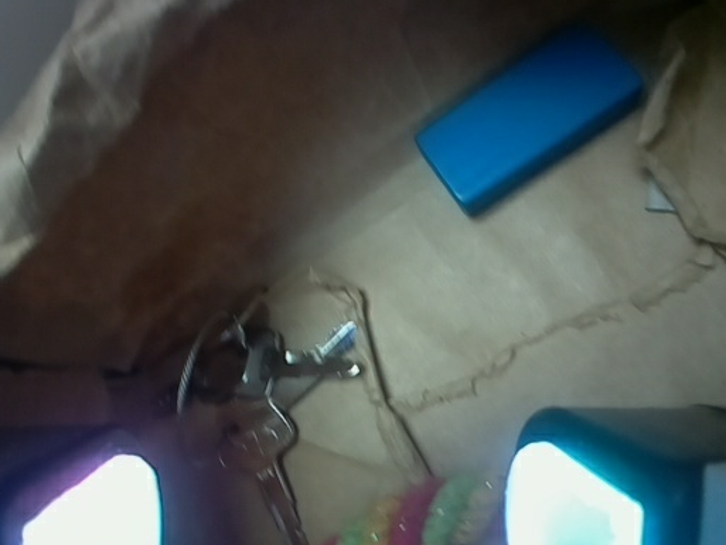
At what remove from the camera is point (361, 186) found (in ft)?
0.555

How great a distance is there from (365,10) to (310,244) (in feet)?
0.257

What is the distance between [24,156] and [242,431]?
0.116 metres

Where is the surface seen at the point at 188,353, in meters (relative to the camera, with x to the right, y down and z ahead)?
(-0.068, 0.032, 0.176)

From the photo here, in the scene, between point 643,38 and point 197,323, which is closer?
point 643,38

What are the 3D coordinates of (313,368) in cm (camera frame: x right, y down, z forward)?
(-1.7, 3.3, 15.9)

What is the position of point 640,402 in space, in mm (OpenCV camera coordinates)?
(77, 36, 133)

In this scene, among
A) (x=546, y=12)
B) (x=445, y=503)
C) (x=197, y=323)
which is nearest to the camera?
(x=445, y=503)

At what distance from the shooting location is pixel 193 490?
0.536ft

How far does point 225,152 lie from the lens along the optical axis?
144 mm

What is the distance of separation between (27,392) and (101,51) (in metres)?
0.099

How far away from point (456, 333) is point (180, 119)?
0.105 metres

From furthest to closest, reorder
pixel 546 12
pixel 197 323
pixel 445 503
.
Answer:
pixel 197 323, pixel 546 12, pixel 445 503

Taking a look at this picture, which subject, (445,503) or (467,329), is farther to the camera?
(467,329)

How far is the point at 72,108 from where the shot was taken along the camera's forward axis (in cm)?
8.4

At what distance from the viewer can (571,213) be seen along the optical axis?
0.149 metres

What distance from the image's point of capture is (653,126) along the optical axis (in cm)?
13.4

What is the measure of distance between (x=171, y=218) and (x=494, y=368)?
112 mm

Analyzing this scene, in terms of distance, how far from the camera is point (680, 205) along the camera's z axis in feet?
0.457

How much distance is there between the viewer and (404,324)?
15.8 cm

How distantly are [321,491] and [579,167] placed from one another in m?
0.132

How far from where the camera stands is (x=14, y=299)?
11.1 centimetres
